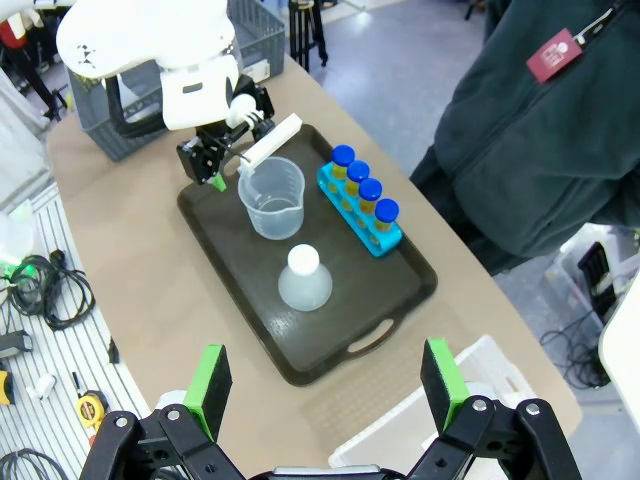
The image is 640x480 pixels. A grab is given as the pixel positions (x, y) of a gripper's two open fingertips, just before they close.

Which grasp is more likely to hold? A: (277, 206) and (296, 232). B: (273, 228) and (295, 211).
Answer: A

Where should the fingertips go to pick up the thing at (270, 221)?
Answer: [[246, 220], [306, 215]]

